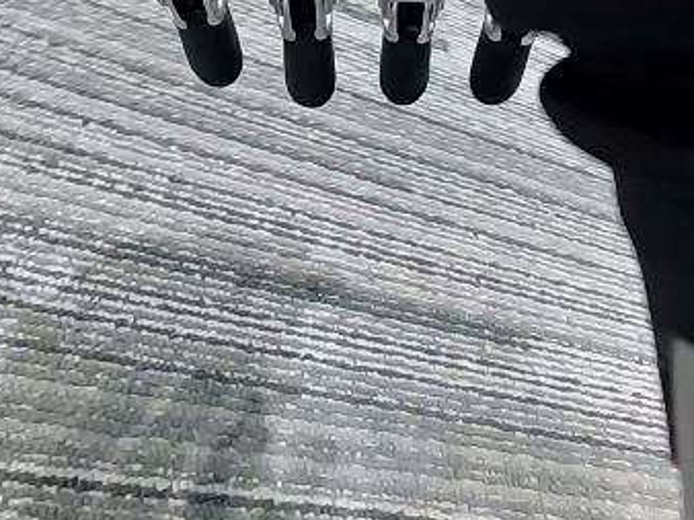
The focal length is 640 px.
Estimate depth: the point at (493, 140). I need it in cm. Leave out the unit.

38.0

How far does the point at (469, 114) lie from the point of view of this shot, in cm? Leave out the unit.

38.3

Who's farther from the camera here, the point at (97, 50) or the point at (481, 114)?

point at (481, 114)

Is it the case that the point at (489, 383) lies farther from the camera than the point at (159, 447)?

Yes

the camera and the point at (60, 5) less than 20 cm apart?

No

